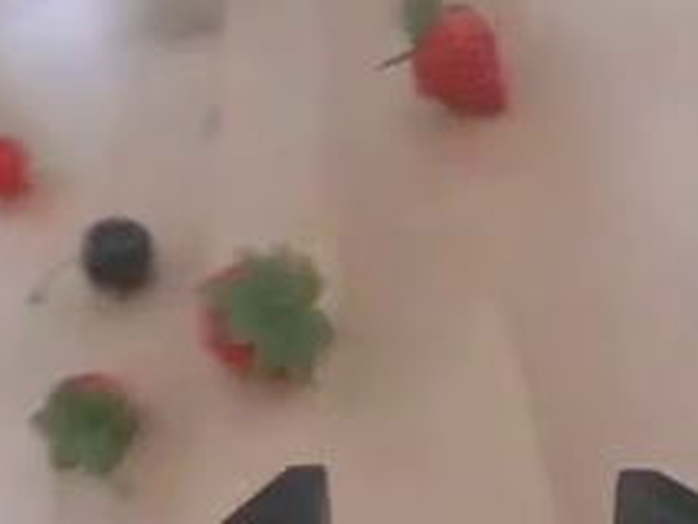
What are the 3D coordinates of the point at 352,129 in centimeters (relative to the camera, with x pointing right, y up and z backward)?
(0.2, 4.8, -39.6)

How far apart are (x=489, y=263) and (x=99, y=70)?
275 mm

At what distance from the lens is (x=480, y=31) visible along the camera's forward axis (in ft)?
1.197

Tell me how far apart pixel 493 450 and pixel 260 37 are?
270 mm

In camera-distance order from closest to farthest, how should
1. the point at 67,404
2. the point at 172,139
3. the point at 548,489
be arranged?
1. the point at 548,489
2. the point at 67,404
3. the point at 172,139

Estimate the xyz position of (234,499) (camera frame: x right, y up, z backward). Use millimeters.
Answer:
(-31, -64, -285)

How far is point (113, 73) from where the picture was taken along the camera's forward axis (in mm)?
511

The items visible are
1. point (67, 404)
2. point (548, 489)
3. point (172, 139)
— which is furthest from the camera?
point (172, 139)

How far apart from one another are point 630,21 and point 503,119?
6.1cm

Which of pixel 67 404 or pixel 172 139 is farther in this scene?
pixel 172 139

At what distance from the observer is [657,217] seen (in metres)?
0.303

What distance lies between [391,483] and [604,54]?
0.181 m

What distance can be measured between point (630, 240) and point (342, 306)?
8.8 centimetres

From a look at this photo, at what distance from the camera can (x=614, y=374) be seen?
0.874ft

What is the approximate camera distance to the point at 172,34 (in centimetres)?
51.7

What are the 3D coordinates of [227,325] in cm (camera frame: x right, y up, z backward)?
(-3.4, -1.8, -29.9)

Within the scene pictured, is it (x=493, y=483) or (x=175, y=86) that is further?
(x=175, y=86)

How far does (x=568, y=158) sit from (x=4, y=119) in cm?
29.8

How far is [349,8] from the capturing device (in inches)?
18.38

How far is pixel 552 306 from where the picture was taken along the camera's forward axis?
0.292 metres

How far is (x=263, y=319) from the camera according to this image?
0.298 meters

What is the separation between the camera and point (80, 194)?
439 mm
